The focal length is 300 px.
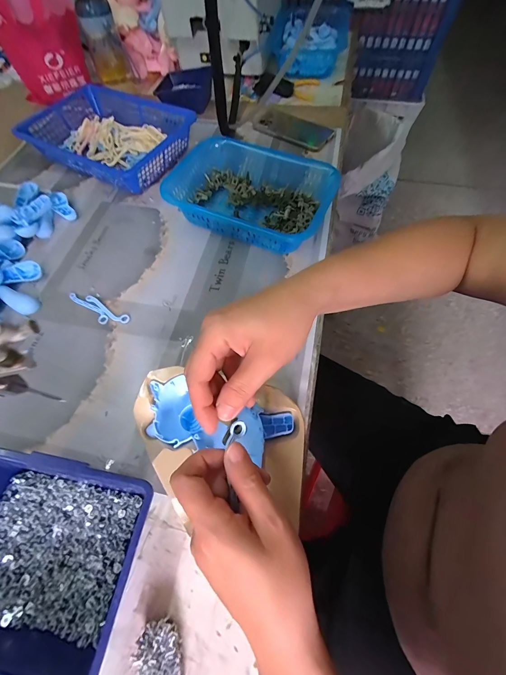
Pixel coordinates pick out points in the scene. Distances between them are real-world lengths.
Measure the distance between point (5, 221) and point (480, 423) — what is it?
4.465ft

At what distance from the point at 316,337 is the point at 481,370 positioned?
3.487 feet

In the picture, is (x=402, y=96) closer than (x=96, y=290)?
No

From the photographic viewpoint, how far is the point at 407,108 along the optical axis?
3.744ft

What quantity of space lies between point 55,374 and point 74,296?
12.3 cm

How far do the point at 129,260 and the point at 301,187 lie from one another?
31.4cm

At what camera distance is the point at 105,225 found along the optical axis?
50.8 cm

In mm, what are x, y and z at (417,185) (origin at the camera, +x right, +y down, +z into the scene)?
(849, -782, 1522)

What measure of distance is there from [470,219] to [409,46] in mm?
1122

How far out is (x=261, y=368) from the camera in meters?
0.21

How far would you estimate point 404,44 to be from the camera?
967 millimetres

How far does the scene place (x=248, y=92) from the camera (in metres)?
0.69

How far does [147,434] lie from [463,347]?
48.25 inches

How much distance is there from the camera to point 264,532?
190mm

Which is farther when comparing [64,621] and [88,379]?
[88,379]

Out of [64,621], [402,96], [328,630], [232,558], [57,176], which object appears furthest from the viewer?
[402,96]

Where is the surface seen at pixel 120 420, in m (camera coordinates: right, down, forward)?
(-0.161, 0.101, 0.361)

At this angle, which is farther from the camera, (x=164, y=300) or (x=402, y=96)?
(x=402, y=96)

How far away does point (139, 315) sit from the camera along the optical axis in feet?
1.40

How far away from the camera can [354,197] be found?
0.97 meters

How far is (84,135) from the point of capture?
600 millimetres

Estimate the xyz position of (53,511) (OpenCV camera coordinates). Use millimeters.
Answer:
(-196, 172, 291)

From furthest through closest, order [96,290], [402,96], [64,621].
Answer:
[402,96] > [96,290] > [64,621]
